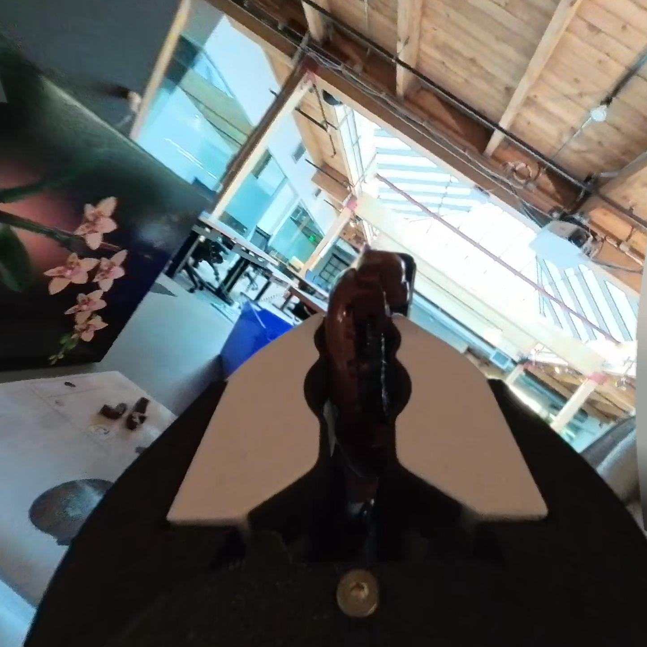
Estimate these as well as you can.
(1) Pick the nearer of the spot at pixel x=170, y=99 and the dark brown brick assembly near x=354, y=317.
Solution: dark brown brick assembly near x=354, y=317
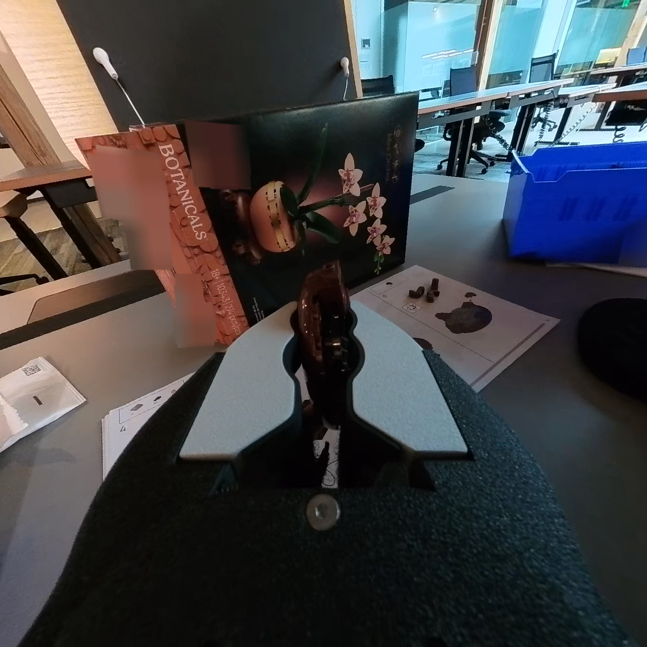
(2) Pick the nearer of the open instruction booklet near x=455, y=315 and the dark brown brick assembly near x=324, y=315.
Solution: dark brown brick assembly
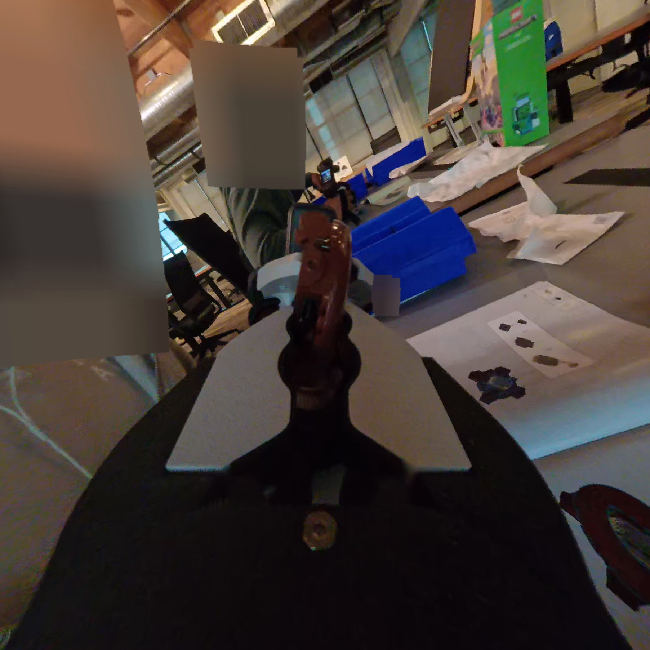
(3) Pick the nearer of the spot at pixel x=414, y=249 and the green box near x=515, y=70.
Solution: spot at pixel x=414, y=249
